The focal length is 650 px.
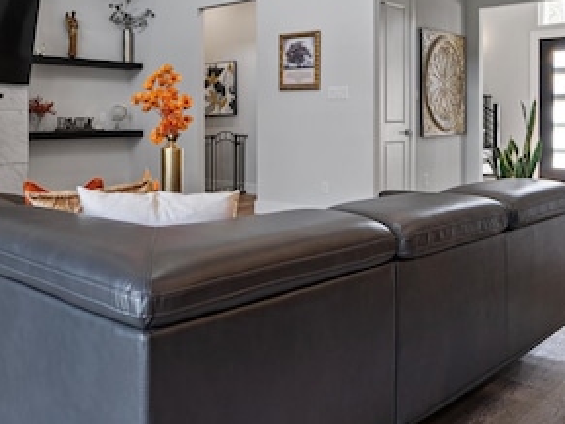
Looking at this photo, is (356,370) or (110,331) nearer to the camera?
(110,331)

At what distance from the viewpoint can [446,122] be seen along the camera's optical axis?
7.46 metres

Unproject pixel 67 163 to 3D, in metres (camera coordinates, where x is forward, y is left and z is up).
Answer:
(7.35, 2.55, 0.57)

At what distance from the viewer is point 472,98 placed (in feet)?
25.8

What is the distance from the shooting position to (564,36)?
11.0 metres

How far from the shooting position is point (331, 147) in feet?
21.3

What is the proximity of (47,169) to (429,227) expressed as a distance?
6.07m

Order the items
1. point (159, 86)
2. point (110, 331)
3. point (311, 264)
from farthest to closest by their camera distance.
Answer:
point (159, 86) > point (311, 264) > point (110, 331)

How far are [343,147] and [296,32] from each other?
4.18 feet

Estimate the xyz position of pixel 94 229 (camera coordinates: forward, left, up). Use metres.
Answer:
(1.42, 0.42, -0.04)

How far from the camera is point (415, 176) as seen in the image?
704cm

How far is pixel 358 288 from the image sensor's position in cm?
168

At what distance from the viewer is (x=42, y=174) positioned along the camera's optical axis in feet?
23.2

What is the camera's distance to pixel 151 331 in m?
1.17

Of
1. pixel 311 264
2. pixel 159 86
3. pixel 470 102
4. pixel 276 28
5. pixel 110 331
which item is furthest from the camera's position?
pixel 470 102

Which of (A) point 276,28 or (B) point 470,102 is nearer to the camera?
(A) point 276,28

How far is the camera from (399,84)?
265 inches

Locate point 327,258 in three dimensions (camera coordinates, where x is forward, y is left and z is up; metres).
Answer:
(1.56, -0.09, -0.11)

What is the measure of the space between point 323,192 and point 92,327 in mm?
5398

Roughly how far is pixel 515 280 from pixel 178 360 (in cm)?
163

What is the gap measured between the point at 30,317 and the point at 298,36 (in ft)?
18.3

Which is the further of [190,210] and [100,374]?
[190,210]

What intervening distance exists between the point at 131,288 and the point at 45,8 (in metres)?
6.72
